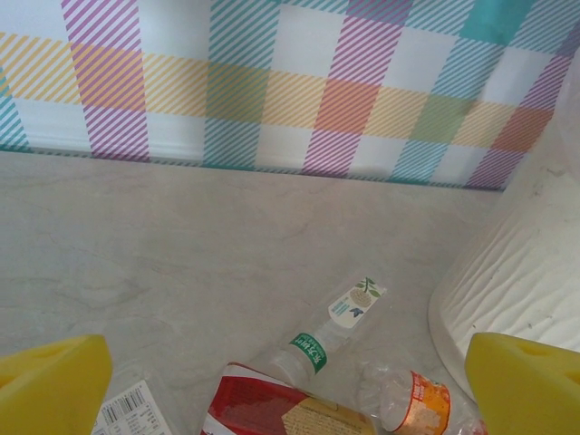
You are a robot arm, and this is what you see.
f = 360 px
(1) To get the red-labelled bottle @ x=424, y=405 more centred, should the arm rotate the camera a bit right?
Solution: yes
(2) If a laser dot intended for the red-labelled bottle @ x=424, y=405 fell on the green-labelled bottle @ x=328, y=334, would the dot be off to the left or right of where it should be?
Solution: left
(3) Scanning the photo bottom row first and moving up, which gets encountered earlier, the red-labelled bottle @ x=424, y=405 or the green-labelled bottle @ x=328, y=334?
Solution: the red-labelled bottle
